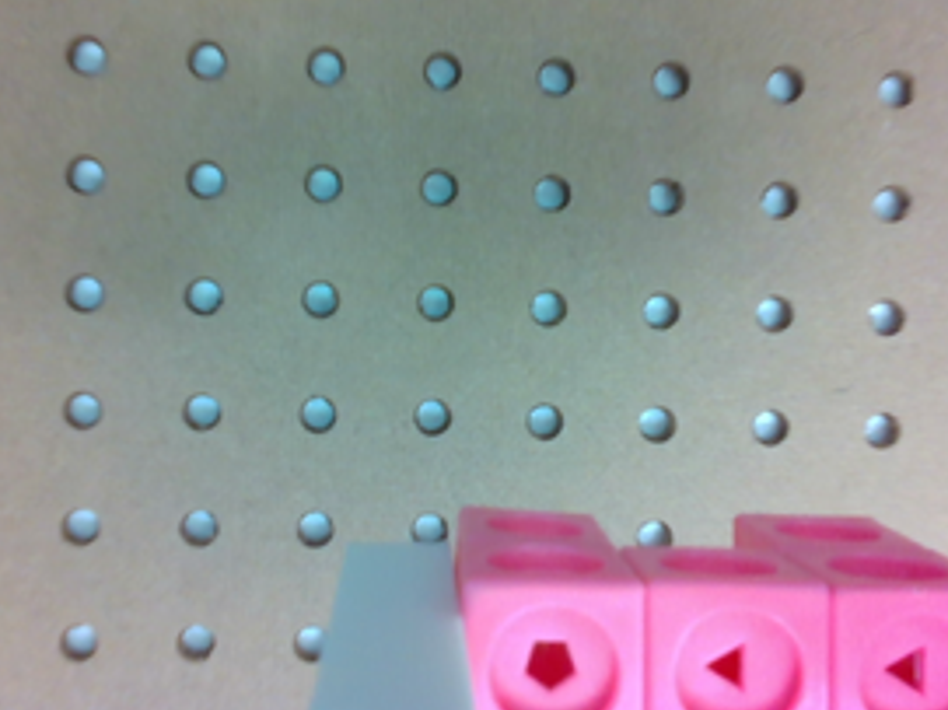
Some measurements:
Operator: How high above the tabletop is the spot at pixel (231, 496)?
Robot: Its height is 0.0cm.
